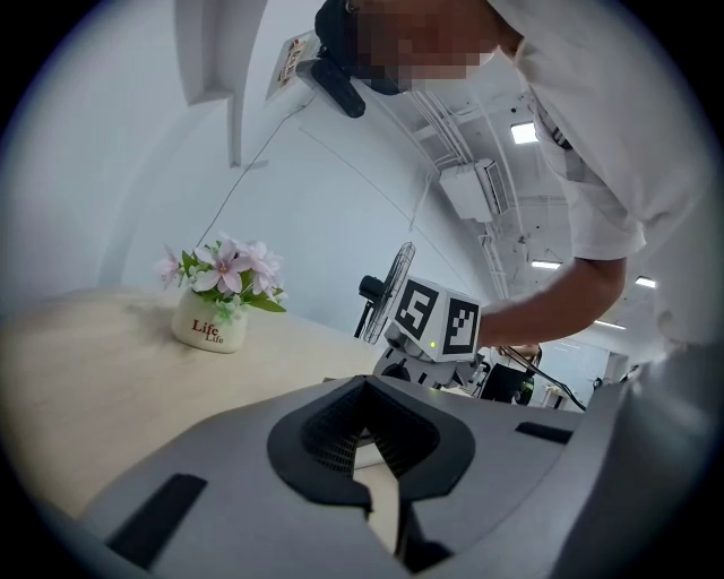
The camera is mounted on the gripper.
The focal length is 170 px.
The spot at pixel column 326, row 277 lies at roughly 1.51 m from the camera.
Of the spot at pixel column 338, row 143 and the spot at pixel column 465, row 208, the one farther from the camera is the spot at pixel column 465, row 208.
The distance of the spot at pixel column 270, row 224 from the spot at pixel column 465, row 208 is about 2.64 m.
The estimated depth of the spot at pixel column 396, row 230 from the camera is 1.85 m.
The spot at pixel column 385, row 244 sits 1.80 m from the camera.
